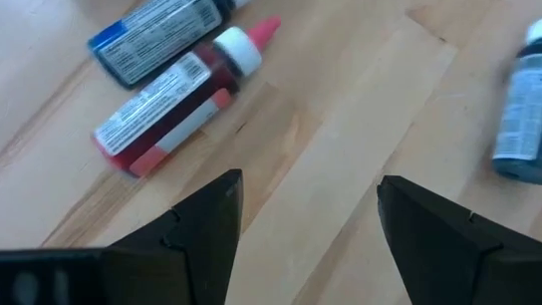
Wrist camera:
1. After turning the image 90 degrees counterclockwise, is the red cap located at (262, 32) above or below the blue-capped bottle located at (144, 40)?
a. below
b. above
b.
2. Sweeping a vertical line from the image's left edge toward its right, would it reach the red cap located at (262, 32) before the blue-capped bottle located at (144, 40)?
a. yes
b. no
b.
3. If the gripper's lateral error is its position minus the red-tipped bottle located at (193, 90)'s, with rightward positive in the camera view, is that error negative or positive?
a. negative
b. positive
b.
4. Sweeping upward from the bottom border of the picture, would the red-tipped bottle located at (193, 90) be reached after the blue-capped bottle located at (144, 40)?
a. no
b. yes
a.
